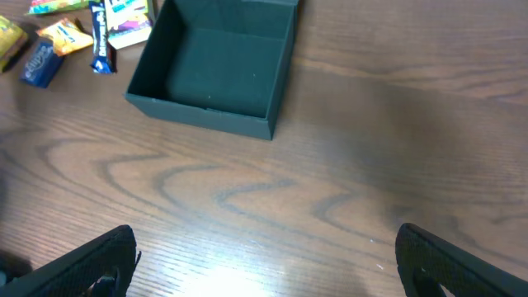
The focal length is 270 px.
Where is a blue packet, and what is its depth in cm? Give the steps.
Location: (43, 64)
Opposite edges: (30, 84), (52, 49)
Size in pixels = sqrt((52 - 30)**2 + (84 - 49)**2) = 41 px
True size ~ 6.9 cm
Depth = focal length * true size / size in pixels = 270 * 6.9 / 41 = 45.4 cm
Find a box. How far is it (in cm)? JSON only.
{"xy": [208, 83], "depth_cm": 43.5}
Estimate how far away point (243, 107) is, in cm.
41.8
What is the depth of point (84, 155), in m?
0.417
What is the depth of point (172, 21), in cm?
41.8
